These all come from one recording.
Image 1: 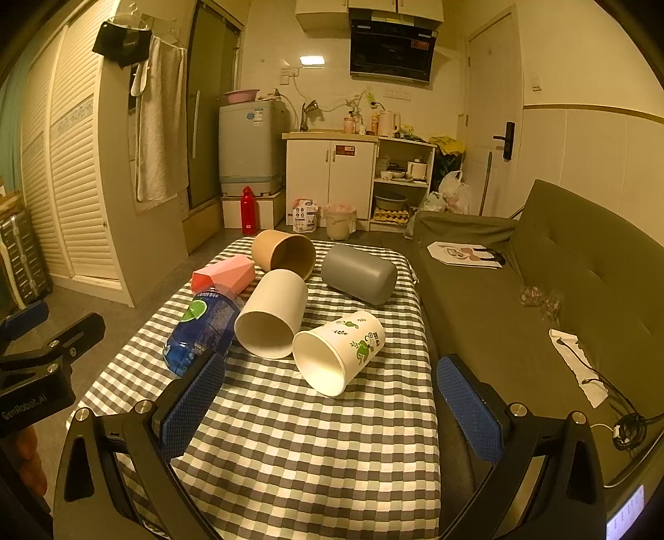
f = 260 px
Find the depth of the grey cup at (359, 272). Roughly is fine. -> Roughly 367 mm.
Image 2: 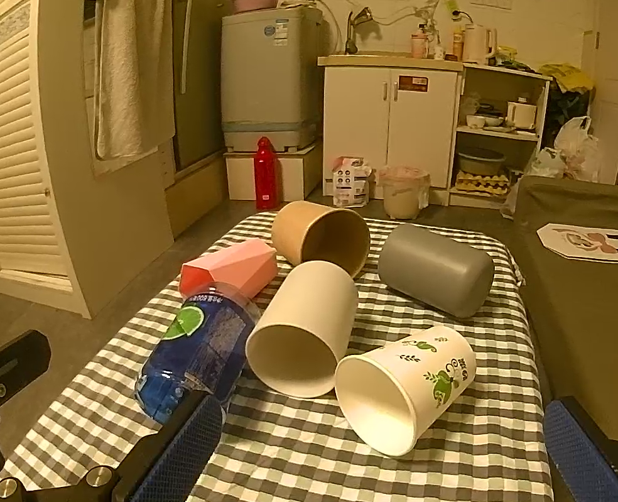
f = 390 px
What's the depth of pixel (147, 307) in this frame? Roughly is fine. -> Somewhere near 401 mm.
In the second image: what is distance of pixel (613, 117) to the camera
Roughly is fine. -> Close to 1410 mm.
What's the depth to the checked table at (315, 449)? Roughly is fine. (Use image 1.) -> It's about 190 mm away.
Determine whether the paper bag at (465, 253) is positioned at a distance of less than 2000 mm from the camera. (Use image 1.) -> yes
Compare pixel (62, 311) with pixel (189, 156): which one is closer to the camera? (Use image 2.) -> The closer one is pixel (62, 311).
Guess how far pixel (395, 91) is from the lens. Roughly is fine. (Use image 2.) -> That's 1867 mm.
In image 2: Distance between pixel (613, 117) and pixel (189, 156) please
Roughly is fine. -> Straight line: 2172 mm.
